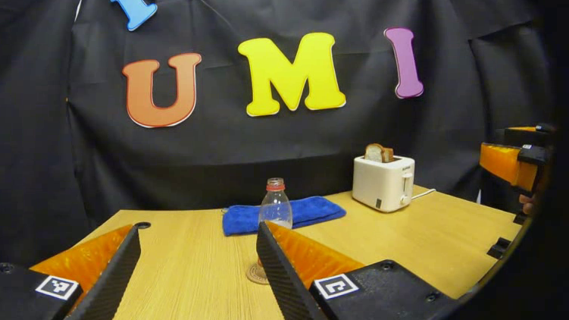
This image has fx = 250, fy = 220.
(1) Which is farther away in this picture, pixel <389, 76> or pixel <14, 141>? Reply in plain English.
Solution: Pixel <389, 76>.
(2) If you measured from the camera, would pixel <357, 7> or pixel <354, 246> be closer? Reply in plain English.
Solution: It looks like pixel <354, 246> is nearer.
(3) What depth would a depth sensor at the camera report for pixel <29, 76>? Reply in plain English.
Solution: 16.0 in, roughly.
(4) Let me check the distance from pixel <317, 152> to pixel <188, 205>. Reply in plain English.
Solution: approx 18.6 in
